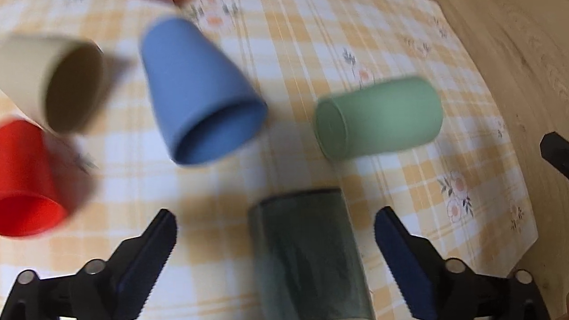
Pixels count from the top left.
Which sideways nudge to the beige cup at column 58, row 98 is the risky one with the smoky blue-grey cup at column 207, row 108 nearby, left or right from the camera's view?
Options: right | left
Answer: right
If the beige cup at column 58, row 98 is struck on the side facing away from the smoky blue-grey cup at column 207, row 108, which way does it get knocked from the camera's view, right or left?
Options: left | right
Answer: right
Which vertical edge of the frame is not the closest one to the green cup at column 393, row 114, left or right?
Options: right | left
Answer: left
